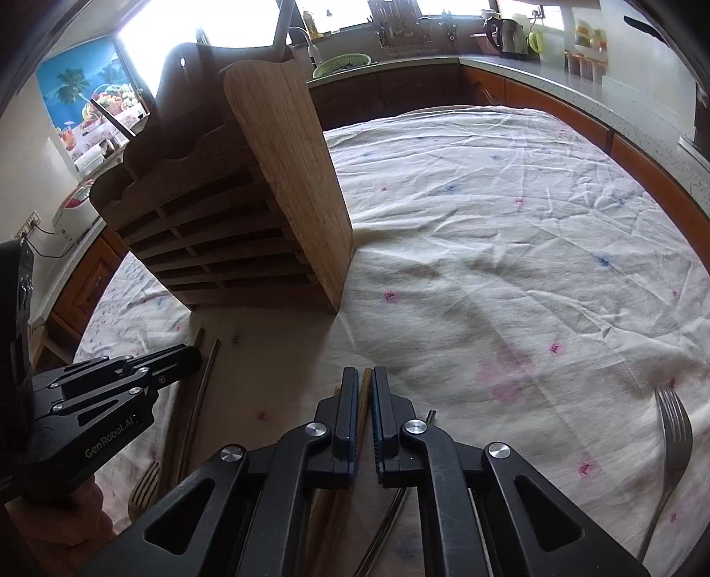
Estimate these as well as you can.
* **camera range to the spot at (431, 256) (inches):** 7
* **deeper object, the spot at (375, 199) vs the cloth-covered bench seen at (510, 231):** spot at (375, 199)
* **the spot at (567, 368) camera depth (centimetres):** 10
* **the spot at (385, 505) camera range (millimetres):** 92
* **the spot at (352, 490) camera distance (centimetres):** 10
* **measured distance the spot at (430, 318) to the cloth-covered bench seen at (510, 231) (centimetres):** 9
